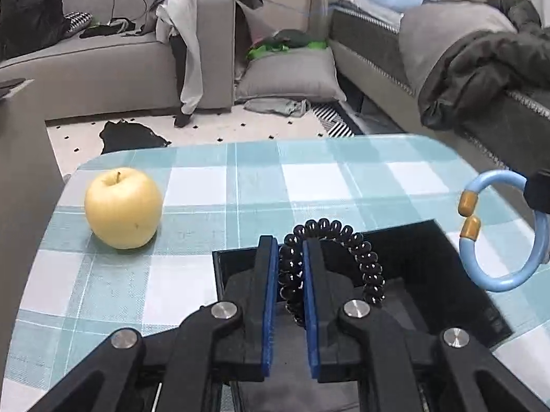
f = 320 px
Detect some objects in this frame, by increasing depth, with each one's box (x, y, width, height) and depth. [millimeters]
1. yellow apple: [84, 168, 79, 81]; 245 mm
2. gray pillow: [398, 1, 119, 93]; 820 mm
3. gray pillow: [236, 48, 110, 54]; 1383 mm

